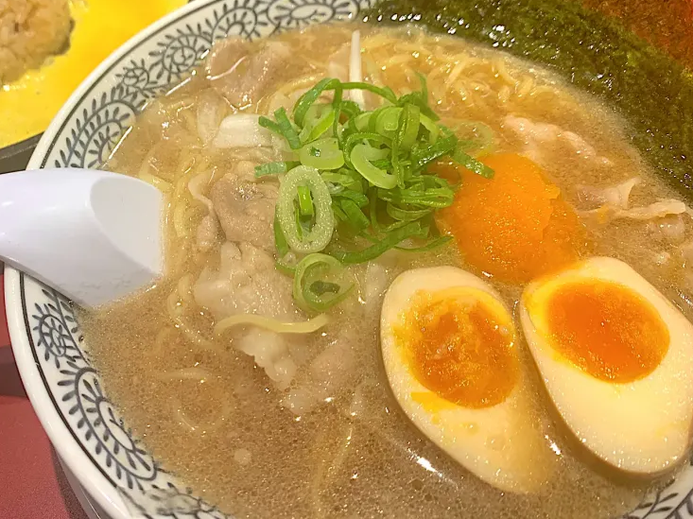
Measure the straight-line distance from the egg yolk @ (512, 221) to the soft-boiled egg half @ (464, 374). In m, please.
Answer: 0.040 m
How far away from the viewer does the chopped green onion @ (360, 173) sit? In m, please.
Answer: 0.201 m
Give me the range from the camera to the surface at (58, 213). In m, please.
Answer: 0.187 m
